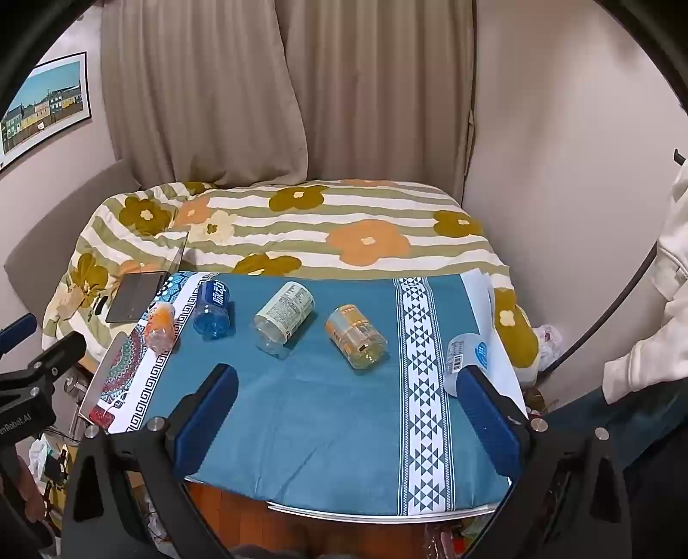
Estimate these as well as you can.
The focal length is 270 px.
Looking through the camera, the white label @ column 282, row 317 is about 38.0cm away.
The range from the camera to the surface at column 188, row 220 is 112.3cm.
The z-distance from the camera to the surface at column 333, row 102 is 113.5cm.
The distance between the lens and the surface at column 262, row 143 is 124.2cm.
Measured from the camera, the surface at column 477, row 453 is 27.1cm away.
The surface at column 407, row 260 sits 84.4cm from the camera.
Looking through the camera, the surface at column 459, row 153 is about 124.6cm away.
